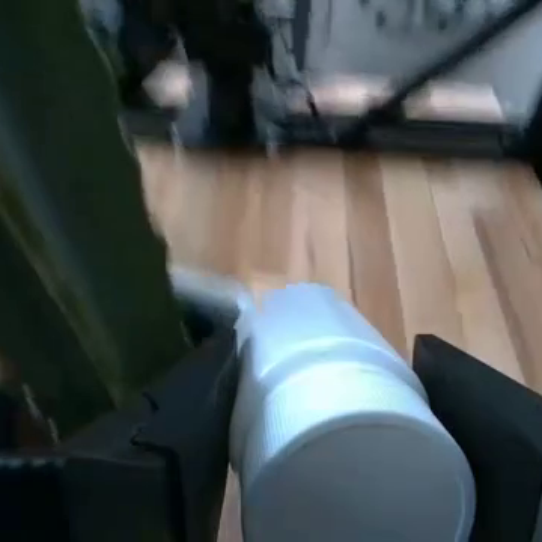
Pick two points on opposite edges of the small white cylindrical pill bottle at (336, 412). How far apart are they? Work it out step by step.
True span ≈ 3.5 cm
Edge pixels: (234, 412), (432, 412)
Span in pixels = 432 − 234 = 198 px
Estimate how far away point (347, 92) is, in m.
0.662
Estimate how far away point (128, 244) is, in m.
0.152
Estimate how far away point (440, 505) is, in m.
0.078
